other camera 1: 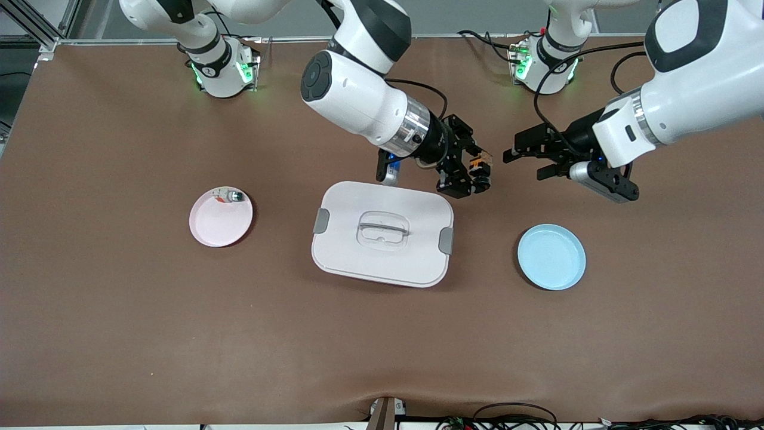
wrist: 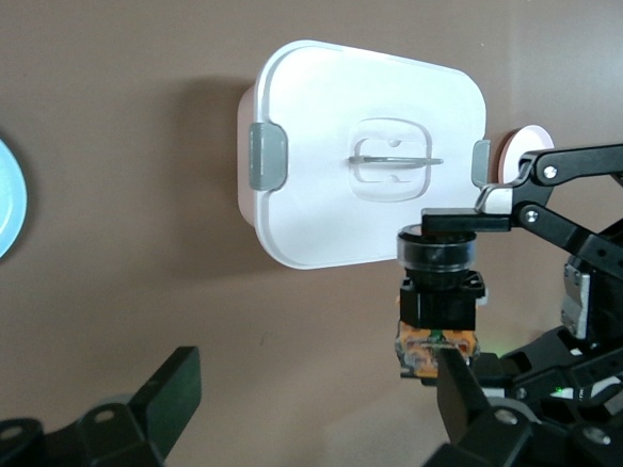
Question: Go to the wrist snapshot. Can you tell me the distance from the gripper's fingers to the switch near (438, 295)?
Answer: Straight-line range from the fingertips to the switch near (438, 295): 5.8 centimetres.

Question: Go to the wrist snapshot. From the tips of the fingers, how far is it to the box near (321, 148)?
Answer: The box near (321, 148) is located 30.0 centimetres from the end effector's fingertips.

